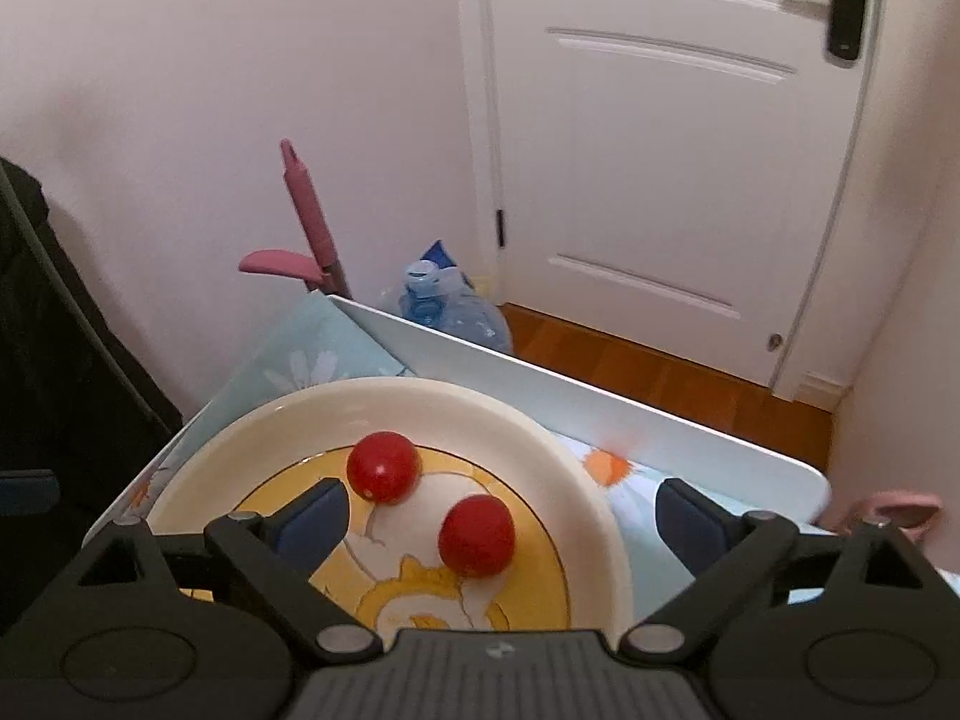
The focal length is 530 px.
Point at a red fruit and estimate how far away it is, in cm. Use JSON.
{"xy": [477, 533], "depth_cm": 19.3}
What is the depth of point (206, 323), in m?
0.722
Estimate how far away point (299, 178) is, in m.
0.378
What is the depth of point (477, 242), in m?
1.383
